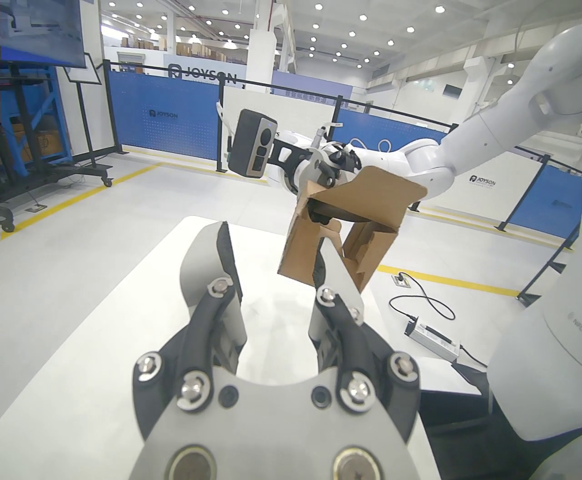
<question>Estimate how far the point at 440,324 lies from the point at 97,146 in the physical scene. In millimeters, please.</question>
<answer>approx. 4126 millimeters</answer>
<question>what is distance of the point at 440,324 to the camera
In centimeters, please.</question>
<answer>approx. 135.4 centimeters</answer>
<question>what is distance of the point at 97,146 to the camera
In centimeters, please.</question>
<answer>approx. 273.4 centimeters</answer>
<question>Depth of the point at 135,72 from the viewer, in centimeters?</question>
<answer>approx. 262.3 centimeters</answer>
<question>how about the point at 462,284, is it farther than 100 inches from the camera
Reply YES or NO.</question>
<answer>NO</answer>
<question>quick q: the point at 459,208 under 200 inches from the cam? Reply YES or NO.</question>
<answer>YES</answer>
